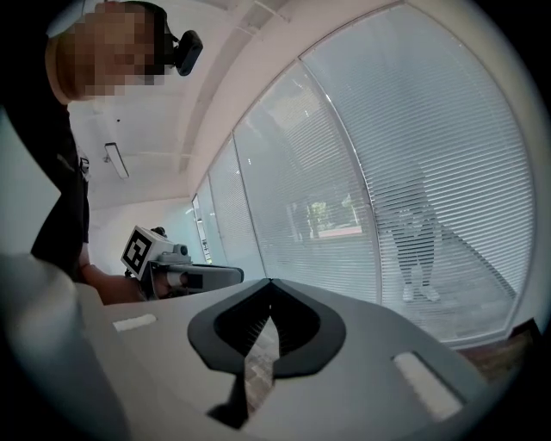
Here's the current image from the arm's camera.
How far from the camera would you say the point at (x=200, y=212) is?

That's 3.0 meters.

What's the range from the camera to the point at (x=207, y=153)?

The point at (x=207, y=153) sits about 2.1 meters away.

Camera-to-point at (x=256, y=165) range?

1.2 meters, roughly.

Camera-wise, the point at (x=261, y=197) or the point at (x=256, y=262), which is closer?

The point at (x=261, y=197) is closest.

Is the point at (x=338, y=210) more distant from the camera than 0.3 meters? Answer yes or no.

yes

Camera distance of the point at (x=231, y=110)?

About 1.4 meters.

